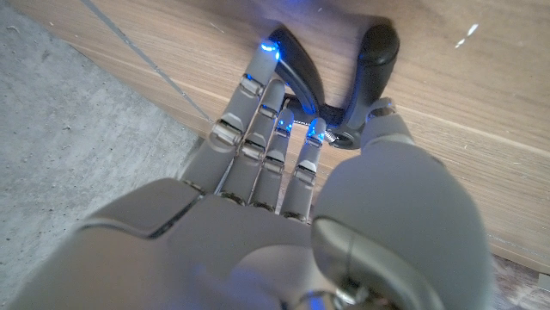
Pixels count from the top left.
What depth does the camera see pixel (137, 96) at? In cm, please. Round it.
51 cm
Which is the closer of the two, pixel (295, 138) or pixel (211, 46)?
pixel (211, 46)
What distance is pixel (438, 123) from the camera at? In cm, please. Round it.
15 cm
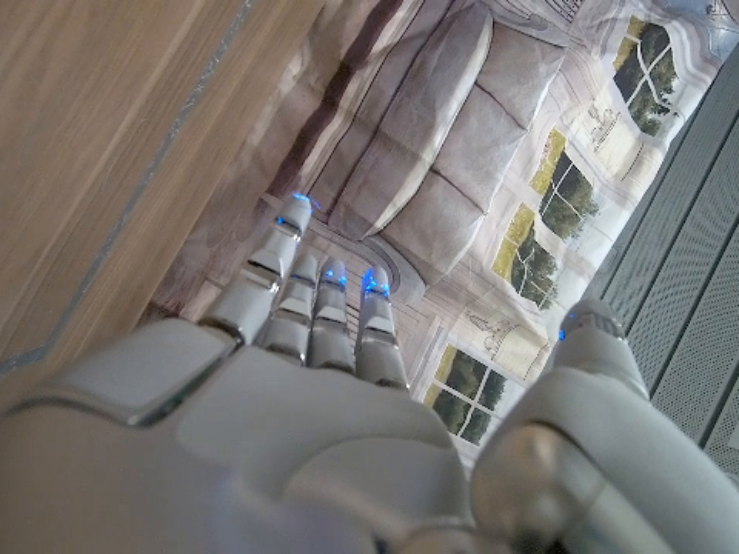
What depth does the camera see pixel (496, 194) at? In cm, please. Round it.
69 cm
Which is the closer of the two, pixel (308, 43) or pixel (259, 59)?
pixel (259, 59)
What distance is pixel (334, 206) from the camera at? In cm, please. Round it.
63 cm
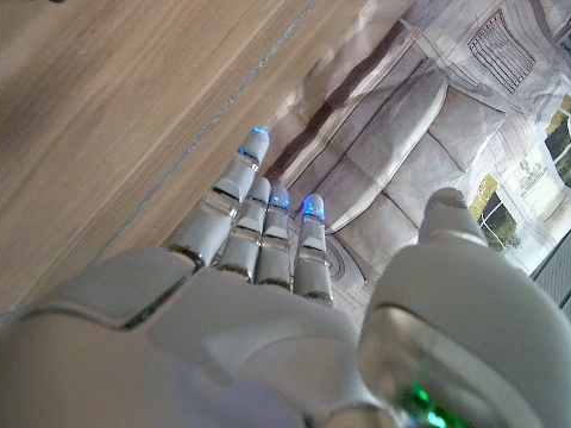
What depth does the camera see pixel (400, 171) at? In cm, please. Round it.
62 cm
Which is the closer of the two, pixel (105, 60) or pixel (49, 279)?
pixel (105, 60)
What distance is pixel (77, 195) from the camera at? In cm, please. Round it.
26 cm
